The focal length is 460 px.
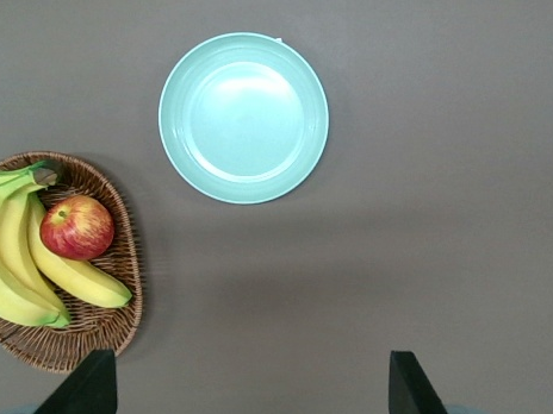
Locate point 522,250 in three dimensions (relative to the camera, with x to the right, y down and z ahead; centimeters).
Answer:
(30.8, 5.4, 57.2)

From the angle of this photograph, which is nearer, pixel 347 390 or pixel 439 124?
pixel 439 124

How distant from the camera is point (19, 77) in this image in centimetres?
55.7

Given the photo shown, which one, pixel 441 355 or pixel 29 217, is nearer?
pixel 29 217

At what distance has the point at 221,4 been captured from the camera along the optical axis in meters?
0.532

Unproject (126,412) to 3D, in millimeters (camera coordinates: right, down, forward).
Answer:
(-202, 277, 636)

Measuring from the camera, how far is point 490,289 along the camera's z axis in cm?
58.4

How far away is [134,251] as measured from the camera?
1.867ft

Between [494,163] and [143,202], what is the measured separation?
434 millimetres

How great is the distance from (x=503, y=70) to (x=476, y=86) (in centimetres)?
3.6

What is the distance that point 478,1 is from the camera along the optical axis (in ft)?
1.705

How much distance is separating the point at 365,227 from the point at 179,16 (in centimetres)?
34.0

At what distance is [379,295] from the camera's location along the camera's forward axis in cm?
59.0

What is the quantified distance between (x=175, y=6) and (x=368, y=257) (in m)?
0.384

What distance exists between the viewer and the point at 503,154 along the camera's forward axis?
0.551m

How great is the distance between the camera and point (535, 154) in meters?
0.550

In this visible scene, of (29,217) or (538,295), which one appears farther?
(538,295)
